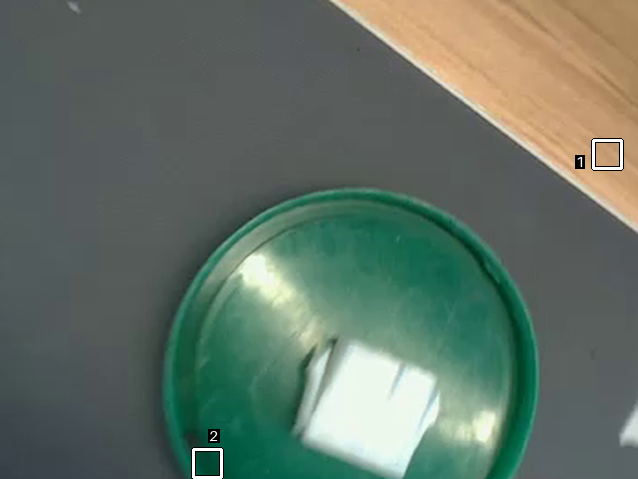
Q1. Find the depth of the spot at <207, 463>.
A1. 0.245 metres

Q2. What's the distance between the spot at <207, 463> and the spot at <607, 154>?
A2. 0.123 metres

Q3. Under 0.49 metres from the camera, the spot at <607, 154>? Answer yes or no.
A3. yes

